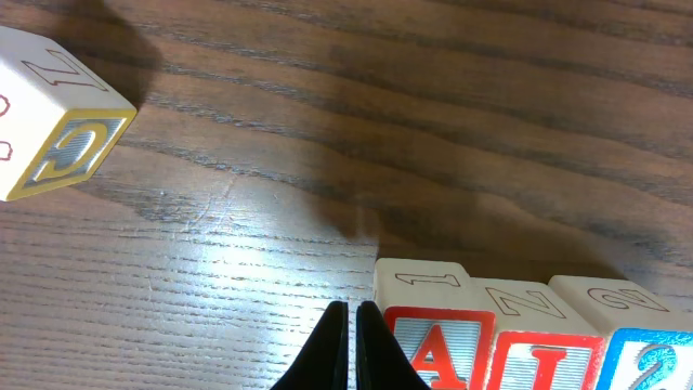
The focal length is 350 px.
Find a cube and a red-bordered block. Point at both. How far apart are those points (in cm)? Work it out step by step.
Cube: at (547, 342), depth ≈ 9.0 cm
Red-bordered block: at (431, 330), depth ≈ 8.8 cm
Difference in the image plane ≈ 3.1 cm
Depth difference = 9.0 − 8.8 = 0.2 cm
Straight-line distance = √(difference in the image plane² + depth difference²) = √(3.1² + 0.2²) = 3.1 cm
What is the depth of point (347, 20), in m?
0.100
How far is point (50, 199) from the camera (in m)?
0.112
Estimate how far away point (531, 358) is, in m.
0.091
